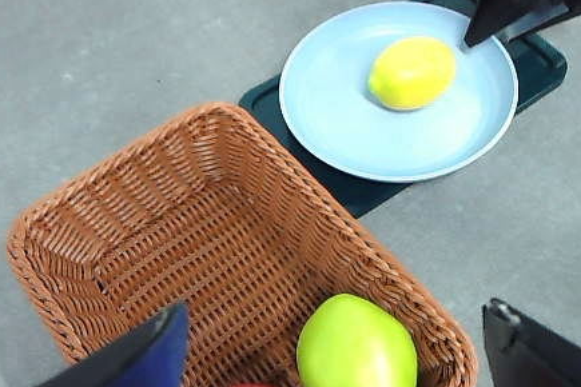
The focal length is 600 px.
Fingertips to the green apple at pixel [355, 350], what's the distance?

22.2 centimetres

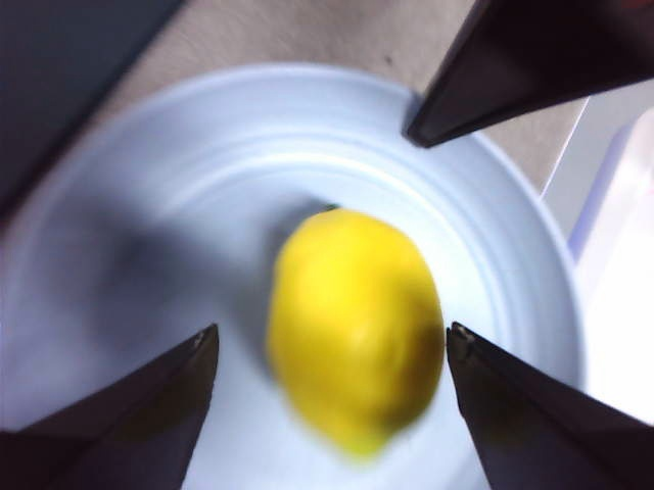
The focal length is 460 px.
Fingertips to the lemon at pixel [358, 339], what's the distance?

0.7 centimetres

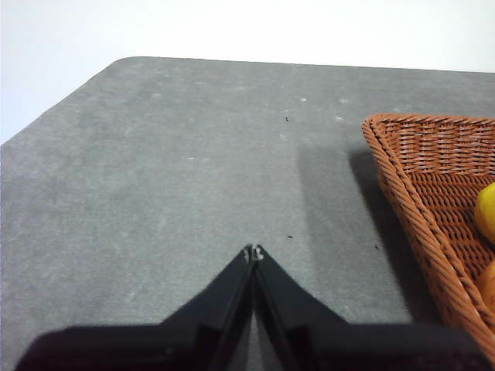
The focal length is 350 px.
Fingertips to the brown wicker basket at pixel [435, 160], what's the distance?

32.0 centimetres

